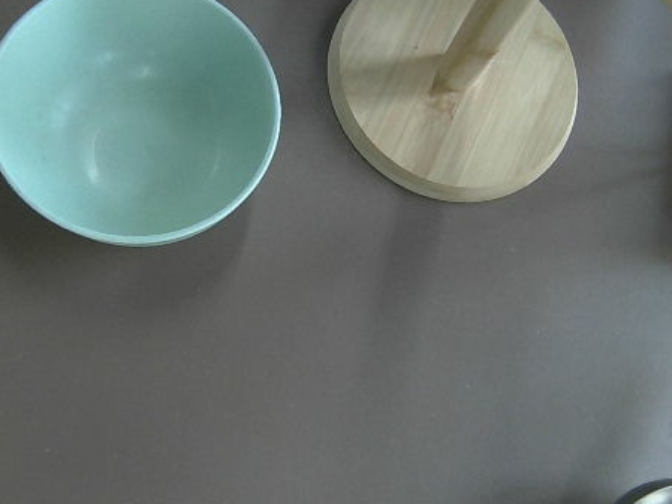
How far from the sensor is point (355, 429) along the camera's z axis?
35.7cm

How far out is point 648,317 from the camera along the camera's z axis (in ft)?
1.324

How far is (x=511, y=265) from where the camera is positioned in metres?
0.397

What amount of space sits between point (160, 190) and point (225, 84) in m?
0.064

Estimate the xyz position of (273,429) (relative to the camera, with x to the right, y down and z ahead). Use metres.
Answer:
(-0.032, 0.091, 0.349)

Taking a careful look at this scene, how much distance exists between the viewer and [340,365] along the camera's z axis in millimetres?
364

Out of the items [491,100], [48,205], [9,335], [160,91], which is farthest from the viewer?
[491,100]

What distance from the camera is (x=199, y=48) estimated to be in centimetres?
35.6

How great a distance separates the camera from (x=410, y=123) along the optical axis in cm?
39.6

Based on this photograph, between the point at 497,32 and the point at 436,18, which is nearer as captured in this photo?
the point at 497,32

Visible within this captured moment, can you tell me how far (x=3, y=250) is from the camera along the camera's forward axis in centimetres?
34.9

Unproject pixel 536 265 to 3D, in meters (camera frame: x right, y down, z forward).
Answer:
(0.114, 0.008, 0.400)

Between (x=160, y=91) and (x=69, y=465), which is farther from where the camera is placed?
(x=160, y=91)

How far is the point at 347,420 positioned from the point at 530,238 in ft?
0.492

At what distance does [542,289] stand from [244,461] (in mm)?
191

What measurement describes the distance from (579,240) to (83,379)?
0.938 ft

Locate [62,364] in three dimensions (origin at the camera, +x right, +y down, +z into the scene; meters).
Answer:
(-0.137, 0.056, 0.339)

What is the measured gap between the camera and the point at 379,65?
0.402m

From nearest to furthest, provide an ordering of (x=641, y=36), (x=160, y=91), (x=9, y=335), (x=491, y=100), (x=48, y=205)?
(x=48, y=205) < (x=9, y=335) < (x=160, y=91) < (x=491, y=100) < (x=641, y=36)

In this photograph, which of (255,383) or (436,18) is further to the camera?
(436,18)

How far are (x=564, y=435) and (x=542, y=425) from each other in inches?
0.54

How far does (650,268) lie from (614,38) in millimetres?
150

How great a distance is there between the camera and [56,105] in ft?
1.148
